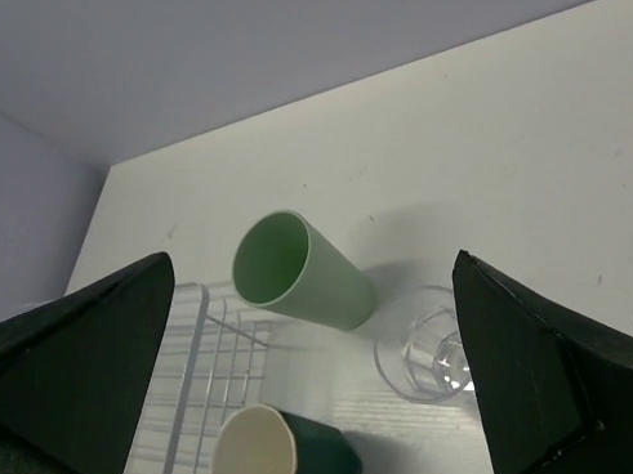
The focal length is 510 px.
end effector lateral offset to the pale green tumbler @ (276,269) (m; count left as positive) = +0.046
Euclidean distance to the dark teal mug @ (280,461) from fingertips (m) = 0.290
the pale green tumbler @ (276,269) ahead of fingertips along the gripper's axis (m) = 0.178
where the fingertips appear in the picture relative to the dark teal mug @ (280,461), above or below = above
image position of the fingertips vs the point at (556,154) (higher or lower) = lower
